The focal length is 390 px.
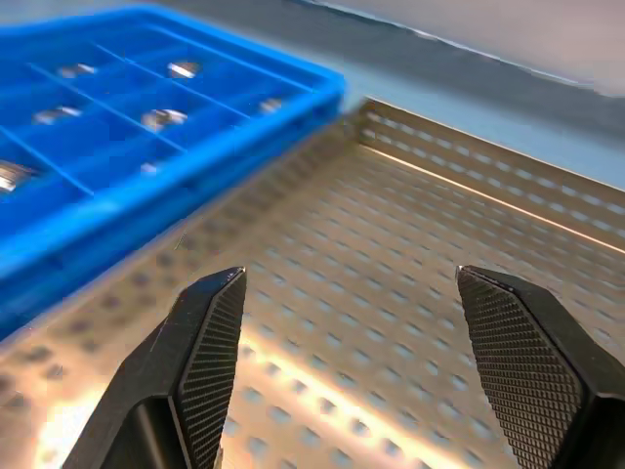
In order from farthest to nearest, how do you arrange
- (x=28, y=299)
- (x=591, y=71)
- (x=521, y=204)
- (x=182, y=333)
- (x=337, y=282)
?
(x=591, y=71), (x=521, y=204), (x=337, y=282), (x=28, y=299), (x=182, y=333)

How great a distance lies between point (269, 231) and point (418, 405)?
140 mm

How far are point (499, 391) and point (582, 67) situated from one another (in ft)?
1.753

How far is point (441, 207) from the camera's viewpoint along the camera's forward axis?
306 millimetres

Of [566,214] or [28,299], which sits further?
[566,214]

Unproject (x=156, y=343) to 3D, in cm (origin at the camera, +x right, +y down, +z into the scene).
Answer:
(-2.6, 1.9, 6.6)

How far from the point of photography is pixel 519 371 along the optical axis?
0.073 metres

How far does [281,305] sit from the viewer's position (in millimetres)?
226

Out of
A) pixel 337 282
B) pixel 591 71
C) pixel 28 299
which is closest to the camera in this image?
pixel 28 299

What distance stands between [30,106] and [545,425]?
38.6 cm

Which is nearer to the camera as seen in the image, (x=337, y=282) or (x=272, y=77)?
(x=337, y=282)

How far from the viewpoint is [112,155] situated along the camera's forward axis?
0.258m

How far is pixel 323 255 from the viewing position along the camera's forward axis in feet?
0.844

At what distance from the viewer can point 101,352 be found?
181 mm

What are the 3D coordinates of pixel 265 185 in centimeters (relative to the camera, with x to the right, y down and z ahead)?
(-3.0, -3.5, 27.8)

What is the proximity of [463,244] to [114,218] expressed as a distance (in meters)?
0.229

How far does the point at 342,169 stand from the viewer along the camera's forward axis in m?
0.323

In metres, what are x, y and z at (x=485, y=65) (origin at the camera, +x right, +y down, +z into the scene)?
(0.240, -0.226, 0.512)

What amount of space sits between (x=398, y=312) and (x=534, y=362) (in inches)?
6.61

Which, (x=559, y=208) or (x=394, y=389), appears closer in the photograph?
(x=394, y=389)

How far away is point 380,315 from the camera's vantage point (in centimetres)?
23.0

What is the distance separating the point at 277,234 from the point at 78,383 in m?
0.140

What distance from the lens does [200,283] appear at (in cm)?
8.4
